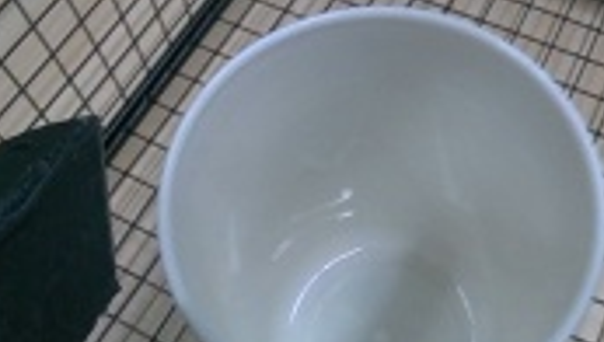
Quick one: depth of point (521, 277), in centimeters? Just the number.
16.6
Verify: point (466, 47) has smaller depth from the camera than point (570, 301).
No.
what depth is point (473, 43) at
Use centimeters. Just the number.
13.3
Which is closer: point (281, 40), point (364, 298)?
point (281, 40)
